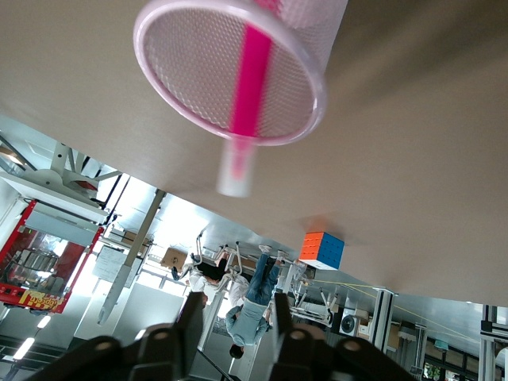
Determine if the end effector, advanced 3 centimetres along its pointing direction, would still be short of the pale pink cup @ (183, 112).
no
The pale pink cup @ (183, 112) is on the left or the right of the end effector?
Going by the photo, left.
How far are the pincers' tips from the pink marker @ (244, 102)?
Approximately 10.8 centimetres.
